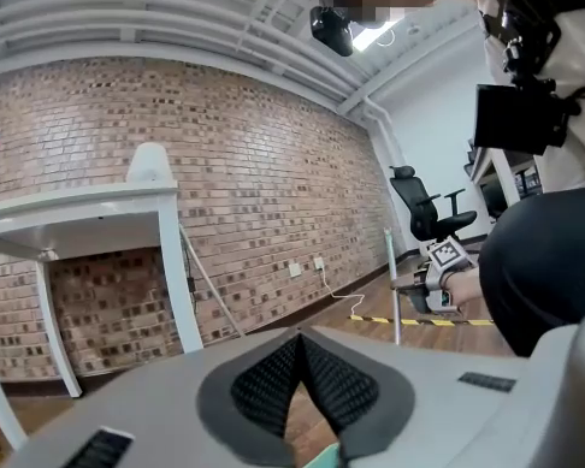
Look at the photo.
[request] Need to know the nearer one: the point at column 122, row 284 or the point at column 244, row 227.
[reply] The point at column 122, row 284.
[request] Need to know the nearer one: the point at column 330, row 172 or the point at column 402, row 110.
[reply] The point at column 330, row 172.
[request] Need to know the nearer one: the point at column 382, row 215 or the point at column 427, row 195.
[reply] The point at column 427, row 195.
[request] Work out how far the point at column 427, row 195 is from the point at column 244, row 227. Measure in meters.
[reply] 1.9 m.
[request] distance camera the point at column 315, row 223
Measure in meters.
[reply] 1.6 m.
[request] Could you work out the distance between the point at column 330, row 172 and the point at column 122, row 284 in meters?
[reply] 2.0 m.
